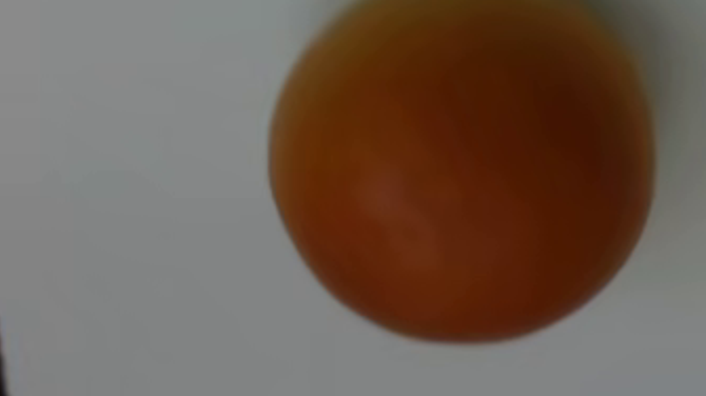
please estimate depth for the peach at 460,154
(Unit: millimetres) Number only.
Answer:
188
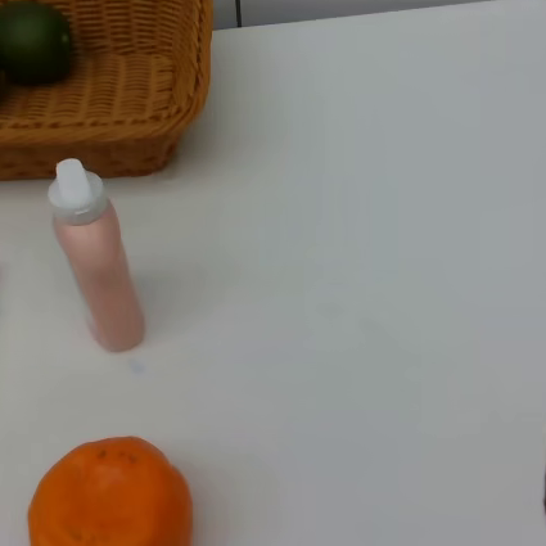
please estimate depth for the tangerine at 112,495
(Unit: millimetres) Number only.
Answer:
338
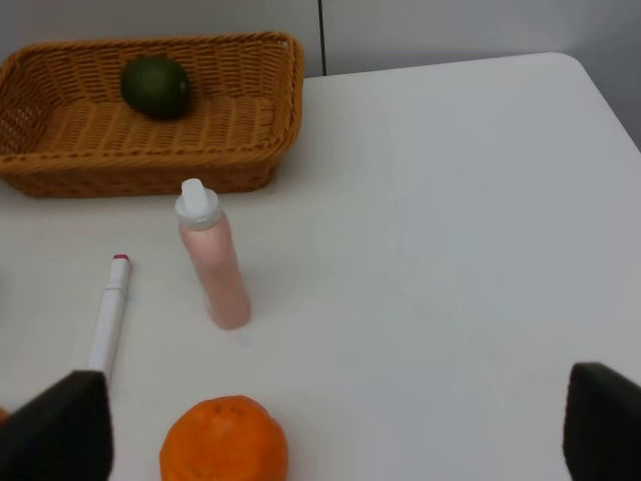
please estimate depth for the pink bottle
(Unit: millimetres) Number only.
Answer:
378
